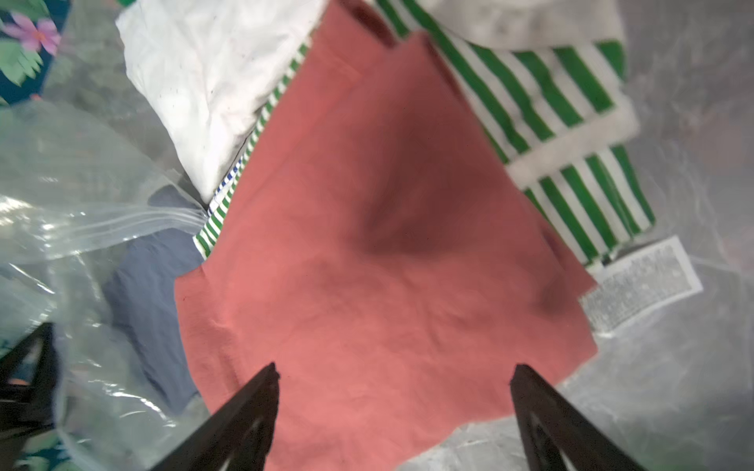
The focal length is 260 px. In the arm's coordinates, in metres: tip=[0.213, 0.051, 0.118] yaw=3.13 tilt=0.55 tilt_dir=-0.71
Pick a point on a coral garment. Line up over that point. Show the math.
Coral garment: at (370, 278)
Going straight down, the gripper lands at: (421, 331)
Error right in the image ≈ -0.025 m
Error up in the image ≈ 0.023 m
Image right, in the arm's axes = (cos(yaw), sin(yaw)) = (cos(3.13), sin(3.13)) = (-1.000, 0.012)
Image up, in the arm's axes = (-sin(yaw), cos(yaw)) = (-0.012, -1.000)
Move = error right · image right + error up · image up = -0.025 · (-1.000, 0.012) + 0.023 · (-0.012, -1.000) = (0.025, -0.023) m
Target = tip + move = (0.213, 0.051) + (0.025, -0.023) = (0.238, 0.028) m
Distance to move = √(0.025² + (-0.023)²) = 0.034 m
Lined up before moving (within 0.02 m)? 0.034 ≥ 0.02, so no
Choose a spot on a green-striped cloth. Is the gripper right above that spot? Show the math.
Green-striped cloth: at (540, 94)
Going straight down, the gripper lands at: (421, 331)
Error right in the image ≈ 0.045 m
Error up in the image ≈ 0.099 m
Image right, in the arm's axes = (cos(yaw), sin(yaw)) = (cos(3.13), sin(3.13)) = (-1.000, 0.012)
Image up, in the arm's axes = (-sin(yaw), cos(yaw)) = (-0.012, -1.000)
Move = error right · image right + error up · image up = 0.045 · (-1.000, 0.012) + 0.099 · (-0.012, -1.000) = (-0.046, -0.098) m
Target = tip + move = (0.213, 0.051) + (-0.046, -0.098) = (0.167, -0.047) m
Distance to move = √((-0.046)² + (-0.098)²) = 0.108 m
Lined up (within 0.02 m)? 0.108 ≥ 0.02, so no
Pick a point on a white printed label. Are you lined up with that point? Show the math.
White printed label: at (653, 277)
Going straight down, the gripper lands at: (421, 331)
Error right in the image ≈ 0.112 m
Error up in the image ≈ 0.021 m
Image right, in the arm's axes = (cos(yaw), sin(yaw)) = (cos(3.13), sin(3.13)) = (-1.000, 0.012)
Image up, in the arm's axes = (-sin(yaw), cos(yaw)) = (-0.012, -1.000)
Move = error right · image right + error up · image up = 0.112 · (-1.000, 0.012) + 0.021 · (-0.012, -1.000) = (-0.112, -0.020) m
Target = tip + move = (0.213, 0.051) + (-0.112, -0.020) = (0.101, 0.031) m
Distance to move = √((-0.112)² + (-0.020)²) = 0.114 m
Lined up (within 0.02 m)? 0.114 ≥ 0.02, so no
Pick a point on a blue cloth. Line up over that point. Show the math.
Blue cloth: at (161, 256)
Going straight down, the gripper lands at: (421, 331)
Error right in the image ≈ -0.294 m
Error up in the image ≈ 0.002 m
Image right, in the arm's axes = (cos(yaw), sin(yaw)) = (cos(3.13), sin(3.13)) = (-1.000, 0.012)
Image up, in the arm's axes = (-sin(yaw), cos(yaw)) = (-0.012, -1.000)
Move = error right · image right + error up · image up = -0.294 · (-1.000, 0.012) + 0.002 · (-0.012, -1.000) = (0.294, -0.006) m
Target = tip + move = (0.213, 0.051) + (0.294, -0.006) = (0.507, 0.045) m
Distance to move = √(0.294² + (-0.006)²) = 0.294 m
Lined up before moving (within 0.02 m)? 0.294 ≥ 0.02, so no
